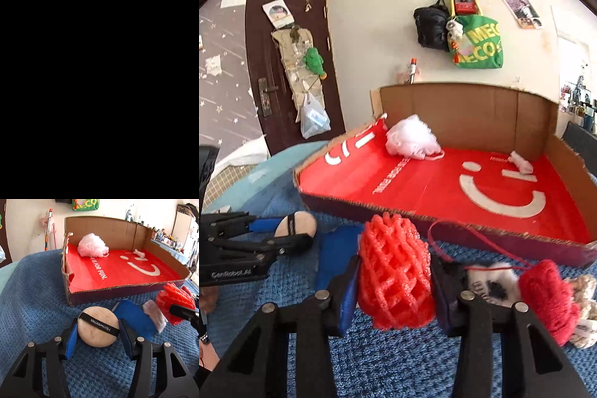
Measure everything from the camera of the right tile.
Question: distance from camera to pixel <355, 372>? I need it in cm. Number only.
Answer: 8.5

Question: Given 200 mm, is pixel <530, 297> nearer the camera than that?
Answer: yes

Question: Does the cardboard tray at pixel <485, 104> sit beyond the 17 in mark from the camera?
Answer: no

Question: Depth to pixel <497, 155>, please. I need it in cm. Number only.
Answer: 32.8

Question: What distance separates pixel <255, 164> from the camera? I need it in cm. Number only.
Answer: 81.2

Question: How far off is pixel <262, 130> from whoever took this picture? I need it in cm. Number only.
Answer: 82.0

